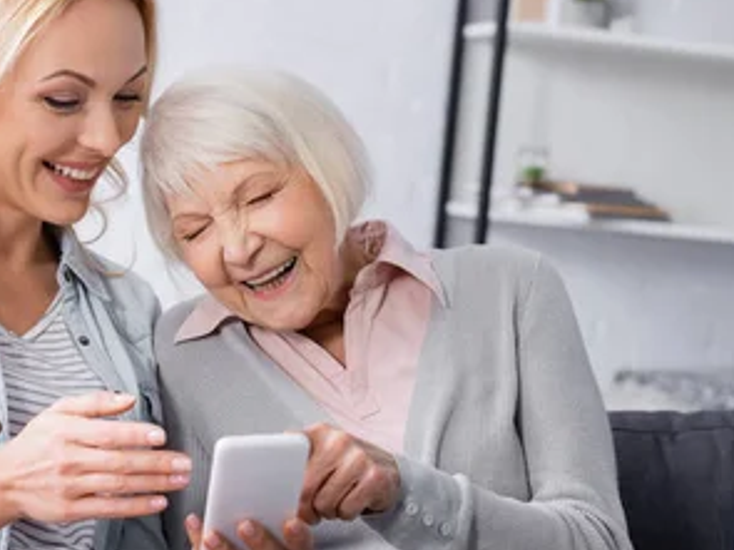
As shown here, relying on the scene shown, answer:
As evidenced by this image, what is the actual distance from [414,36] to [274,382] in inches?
72.1

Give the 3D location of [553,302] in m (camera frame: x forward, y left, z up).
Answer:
(1.90, -0.22, -0.03)

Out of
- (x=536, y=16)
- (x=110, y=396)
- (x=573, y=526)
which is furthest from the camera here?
(x=536, y=16)

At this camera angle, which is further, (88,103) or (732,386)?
(732,386)

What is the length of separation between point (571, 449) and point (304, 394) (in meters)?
0.30

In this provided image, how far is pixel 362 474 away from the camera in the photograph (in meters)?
1.53

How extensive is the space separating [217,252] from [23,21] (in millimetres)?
331

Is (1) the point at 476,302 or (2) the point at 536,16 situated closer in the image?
(1) the point at 476,302

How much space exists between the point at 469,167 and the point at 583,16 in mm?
407

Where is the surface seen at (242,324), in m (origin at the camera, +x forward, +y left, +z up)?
(1.90, 0.14, -0.06)

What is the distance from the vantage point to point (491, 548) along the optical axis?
1.64 meters

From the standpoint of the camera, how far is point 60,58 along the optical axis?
1.68m

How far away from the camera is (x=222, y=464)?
1368 mm

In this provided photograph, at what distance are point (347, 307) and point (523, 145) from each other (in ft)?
5.91

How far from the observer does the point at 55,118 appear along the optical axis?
170cm

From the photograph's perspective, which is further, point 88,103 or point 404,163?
point 404,163

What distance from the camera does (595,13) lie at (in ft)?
11.6

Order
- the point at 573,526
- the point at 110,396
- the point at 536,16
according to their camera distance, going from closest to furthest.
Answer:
the point at 110,396 → the point at 573,526 → the point at 536,16

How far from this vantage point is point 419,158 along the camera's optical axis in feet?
11.7

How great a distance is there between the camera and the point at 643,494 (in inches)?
82.9

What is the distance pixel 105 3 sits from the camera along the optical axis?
1712mm

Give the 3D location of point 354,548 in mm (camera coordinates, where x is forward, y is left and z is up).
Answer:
(1783, 14, -297)

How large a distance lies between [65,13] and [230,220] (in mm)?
284
